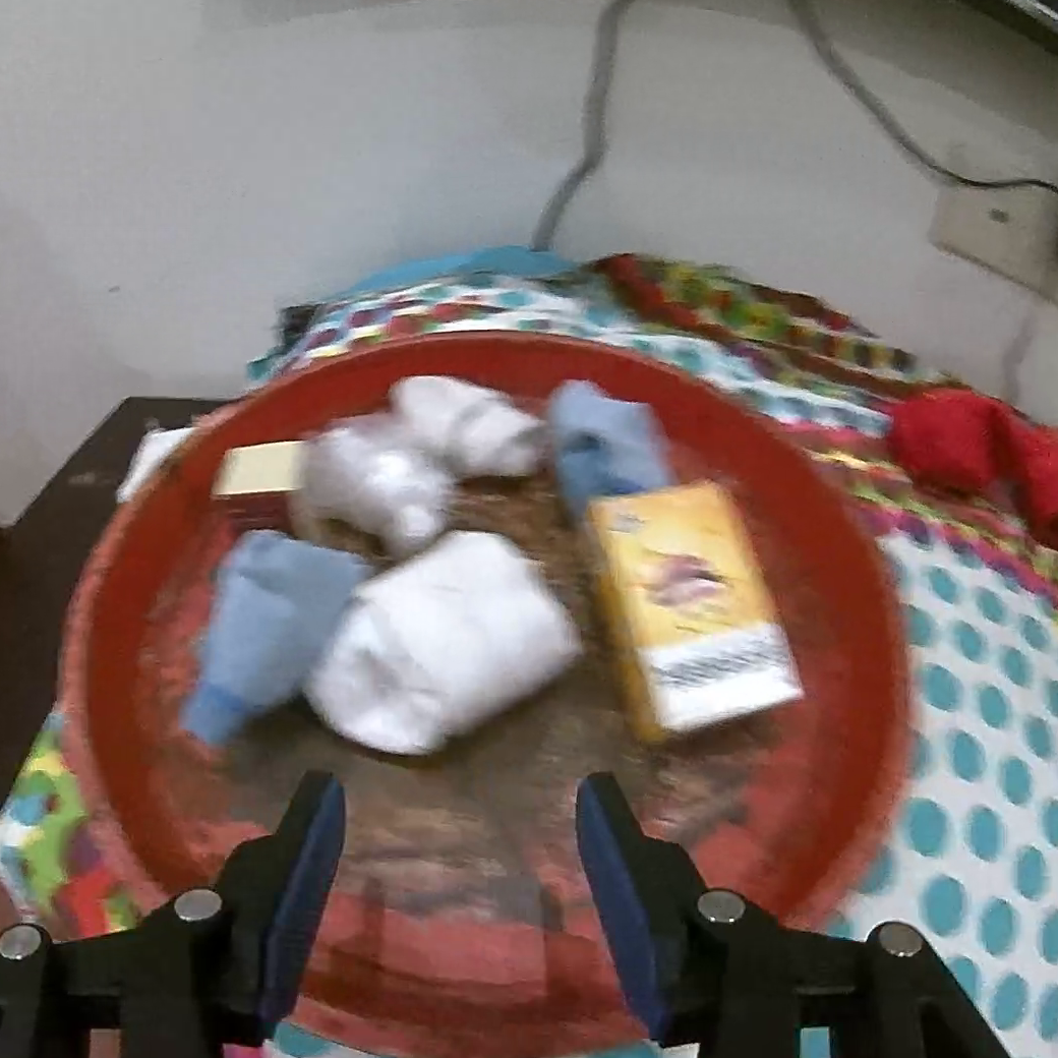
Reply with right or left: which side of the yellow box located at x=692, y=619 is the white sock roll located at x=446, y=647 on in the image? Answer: left
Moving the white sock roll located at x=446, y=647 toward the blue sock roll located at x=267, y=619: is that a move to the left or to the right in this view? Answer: left
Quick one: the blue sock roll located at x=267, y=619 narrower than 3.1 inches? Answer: Yes.
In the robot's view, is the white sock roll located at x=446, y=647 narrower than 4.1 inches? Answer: Yes.
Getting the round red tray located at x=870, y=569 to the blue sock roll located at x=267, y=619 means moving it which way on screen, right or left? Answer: left
